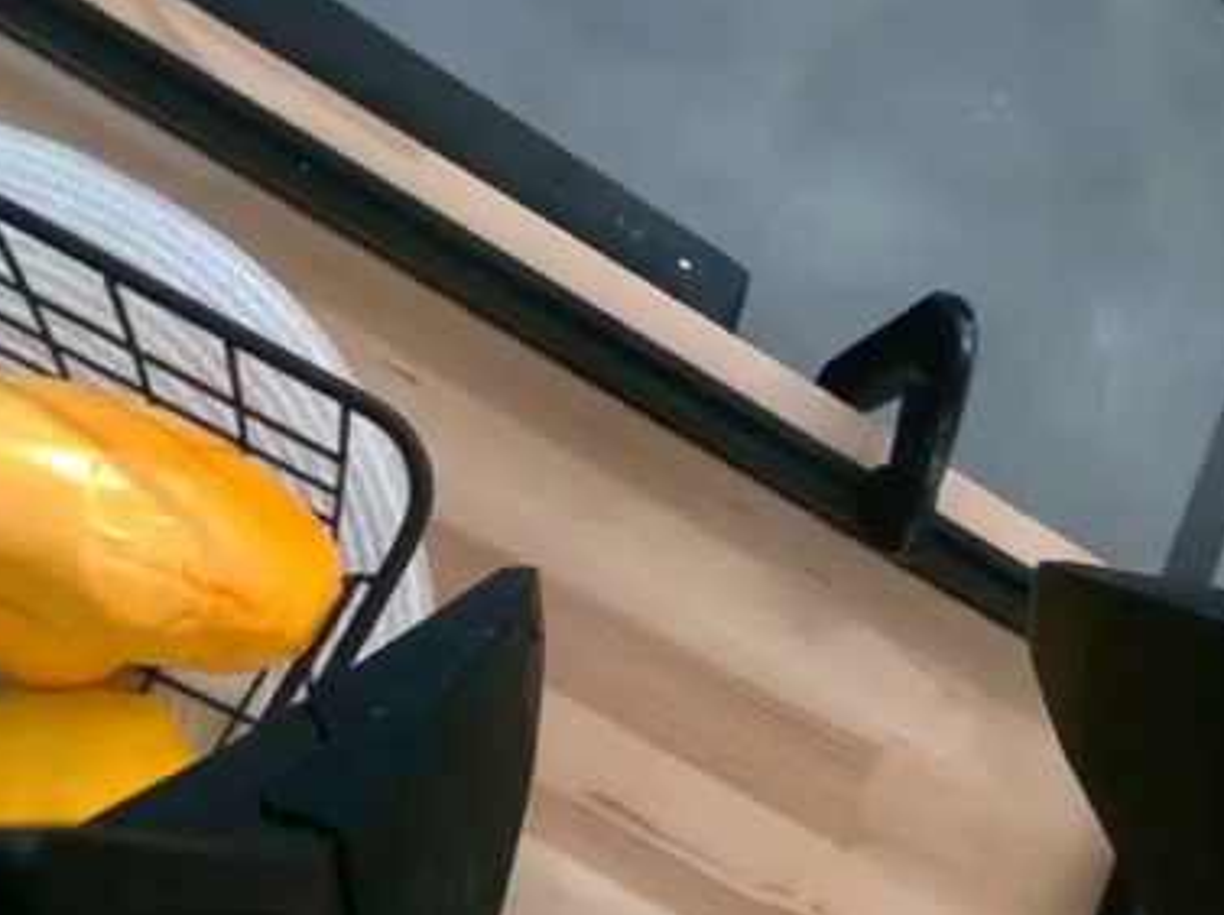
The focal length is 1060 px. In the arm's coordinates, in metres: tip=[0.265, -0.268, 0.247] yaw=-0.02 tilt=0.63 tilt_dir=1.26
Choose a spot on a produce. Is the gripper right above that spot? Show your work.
Produce: at (30, 760)
Going straight down, the gripper lands at: (570, 662)
Gap right in the picture ~ -0.145 m
Gap up in the picture ~ -0.029 m
Picture right, in the arm's axes = (cos(yaw), sin(yaw)) = (cos(-0.02), sin(-0.02)) = (1.000, -0.020)
Picture up, in the arm's axes = (-sin(yaw), cos(yaw)) = (0.020, 1.000)
Move = gap right * picture right + gap up * picture up = -0.145 * (1.000, -0.020) + (-0.029) * (0.020, 1.000) = (-0.146, -0.026) m
Target = tip + move = (0.265, -0.268) + (-0.146, -0.026) = (0.119, -0.294) m
Distance to move = sqrt((-0.146)**2 + (-0.026)**2) = 0.148 m
Lined up (within 0.02 m)? 0.148 >= 0.02, so no
